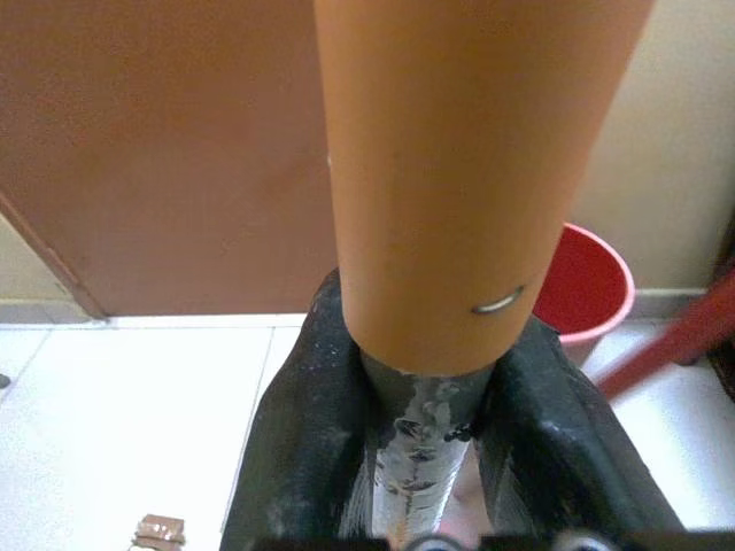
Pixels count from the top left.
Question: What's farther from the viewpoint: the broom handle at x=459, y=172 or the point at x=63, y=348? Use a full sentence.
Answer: In this photo, of the broom handle at x=459, y=172 and the point at x=63, y=348, the more distant one is the point at x=63, y=348.

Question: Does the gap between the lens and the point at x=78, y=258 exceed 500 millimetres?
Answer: Yep.

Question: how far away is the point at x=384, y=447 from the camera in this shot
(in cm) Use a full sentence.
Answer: Relative to the camera, the point at x=384, y=447 sits at a depth of 7.9 centimetres.

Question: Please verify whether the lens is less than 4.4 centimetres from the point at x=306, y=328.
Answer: Nope.

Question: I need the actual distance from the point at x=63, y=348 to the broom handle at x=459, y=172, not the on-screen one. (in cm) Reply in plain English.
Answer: Straight-line distance, the point at x=63, y=348 to the broom handle at x=459, y=172: 128.1 centimetres.

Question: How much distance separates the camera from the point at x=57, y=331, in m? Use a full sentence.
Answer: From the lens, the point at x=57, y=331 is about 1.130 metres away.

